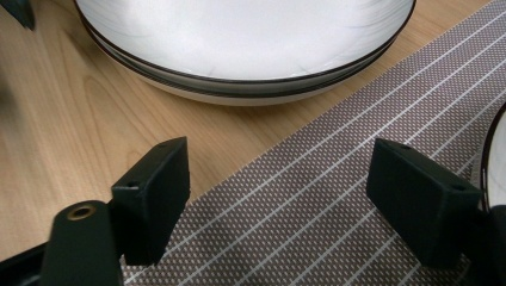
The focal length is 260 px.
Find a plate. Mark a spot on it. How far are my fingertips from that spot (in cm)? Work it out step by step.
Where the fingertips would meet: at (273, 157), depth ≈ 11.2 cm
Plate: at (251, 41), depth ≈ 14.8 cm
Ahead = object depth - fingertip depth = 14.8 - 11.2 = 3.6 cm
Right of the fingertips ≈ -1.0 cm
Down from the fingertips ≈ -6.5 cm
Total distance = √(ahead² + right² + down²) = √(3.6² + (-1.0)² + (-6.5)²) = 7.5 cm
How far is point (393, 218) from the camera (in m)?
0.077
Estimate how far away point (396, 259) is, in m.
0.105
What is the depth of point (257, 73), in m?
0.129
